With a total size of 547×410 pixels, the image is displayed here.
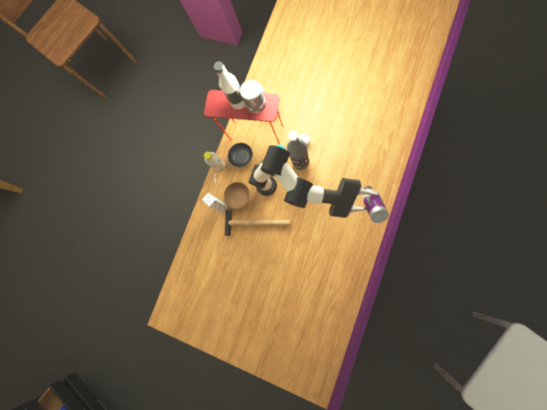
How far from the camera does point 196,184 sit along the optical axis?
240.2 cm

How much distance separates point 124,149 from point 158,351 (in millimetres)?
1501

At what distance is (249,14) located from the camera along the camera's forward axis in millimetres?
2591

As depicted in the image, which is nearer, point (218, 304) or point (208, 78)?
point (218, 304)

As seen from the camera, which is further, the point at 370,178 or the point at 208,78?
the point at 208,78

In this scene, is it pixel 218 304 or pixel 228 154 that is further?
pixel 228 154

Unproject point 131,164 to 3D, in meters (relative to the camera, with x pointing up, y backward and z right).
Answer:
(0.310, -2.525, -1.087)

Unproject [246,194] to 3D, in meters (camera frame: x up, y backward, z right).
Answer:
(0.047, -1.451, -0.118)

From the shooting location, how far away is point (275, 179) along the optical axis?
144.9cm

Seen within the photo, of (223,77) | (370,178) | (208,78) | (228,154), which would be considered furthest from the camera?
(208,78)

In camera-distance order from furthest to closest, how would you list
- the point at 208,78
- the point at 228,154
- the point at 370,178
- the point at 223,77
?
1. the point at 208,78
2. the point at 228,154
3. the point at 370,178
4. the point at 223,77

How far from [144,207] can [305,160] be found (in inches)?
61.15

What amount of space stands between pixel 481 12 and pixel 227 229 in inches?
91.74

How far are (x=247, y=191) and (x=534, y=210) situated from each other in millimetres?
1775

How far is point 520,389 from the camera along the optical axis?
1.453 m

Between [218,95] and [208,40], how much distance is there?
163.7 centimetres

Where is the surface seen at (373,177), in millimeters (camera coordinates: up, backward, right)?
(116, -1378, 419)

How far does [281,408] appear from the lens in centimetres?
202.8

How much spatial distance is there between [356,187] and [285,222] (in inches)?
18.44

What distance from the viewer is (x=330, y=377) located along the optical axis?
4.151ft

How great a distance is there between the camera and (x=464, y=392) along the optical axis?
4.882ft

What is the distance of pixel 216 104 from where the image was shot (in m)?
1.260

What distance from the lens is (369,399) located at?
1.955 metres
